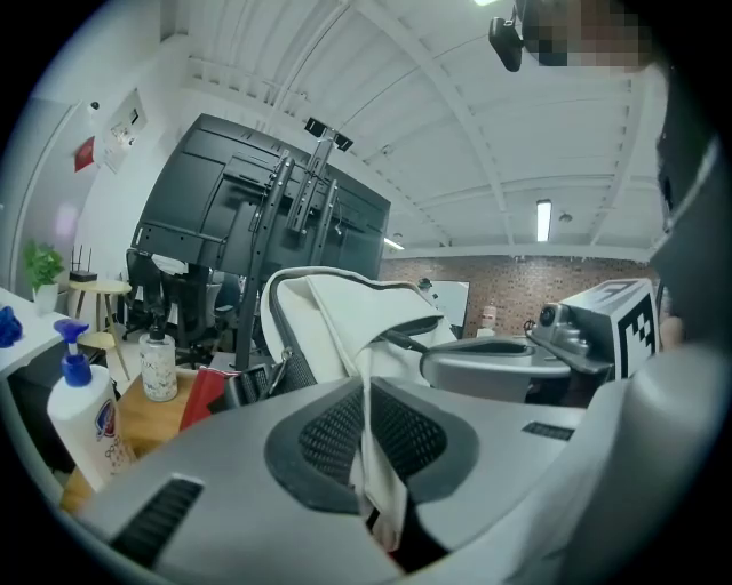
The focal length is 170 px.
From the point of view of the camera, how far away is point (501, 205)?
2053 millimetres

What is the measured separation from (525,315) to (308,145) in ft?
15.361

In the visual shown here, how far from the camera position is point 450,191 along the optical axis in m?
2.402

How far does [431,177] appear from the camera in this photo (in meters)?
2.216

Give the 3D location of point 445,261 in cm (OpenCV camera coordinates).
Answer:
(210.0, -75.4, 421.9)

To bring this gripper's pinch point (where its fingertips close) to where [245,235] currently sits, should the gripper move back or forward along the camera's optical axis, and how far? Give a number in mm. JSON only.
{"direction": "forward", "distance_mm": 471}

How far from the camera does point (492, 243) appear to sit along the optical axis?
3441mm

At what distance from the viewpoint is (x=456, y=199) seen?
2.544m

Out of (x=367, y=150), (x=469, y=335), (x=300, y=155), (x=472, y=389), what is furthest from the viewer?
(x=469, y=335)

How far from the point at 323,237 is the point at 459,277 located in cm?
403.4

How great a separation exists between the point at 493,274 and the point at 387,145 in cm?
331.5

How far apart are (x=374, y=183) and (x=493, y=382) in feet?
9.601

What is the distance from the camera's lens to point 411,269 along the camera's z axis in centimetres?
494.0

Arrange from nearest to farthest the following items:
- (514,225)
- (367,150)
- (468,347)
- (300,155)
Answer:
(468,347), (300,155), (367,150), (514,225)

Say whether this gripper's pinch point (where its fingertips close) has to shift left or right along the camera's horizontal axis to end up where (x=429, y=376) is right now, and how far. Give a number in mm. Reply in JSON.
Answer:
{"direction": "right", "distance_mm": 39}

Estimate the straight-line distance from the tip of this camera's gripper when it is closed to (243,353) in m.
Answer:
0.626

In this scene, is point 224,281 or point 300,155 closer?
point 300,155

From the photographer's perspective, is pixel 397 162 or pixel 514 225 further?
pixel 514 225

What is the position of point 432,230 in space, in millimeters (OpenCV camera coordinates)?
(1539, -1353, 3635)

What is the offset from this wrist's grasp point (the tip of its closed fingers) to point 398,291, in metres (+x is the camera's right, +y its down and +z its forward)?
(0.051, -0.050, 0.187)

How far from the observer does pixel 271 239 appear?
0.646 meters

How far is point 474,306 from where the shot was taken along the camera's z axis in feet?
11.427

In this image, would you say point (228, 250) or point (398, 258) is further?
point (398, 258)

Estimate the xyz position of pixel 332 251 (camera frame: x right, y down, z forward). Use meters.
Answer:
(-0.162, -0.190, 0.842)

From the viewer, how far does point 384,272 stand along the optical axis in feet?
18.555

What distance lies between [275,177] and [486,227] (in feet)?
13.215

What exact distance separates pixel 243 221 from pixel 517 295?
4286 millimetres
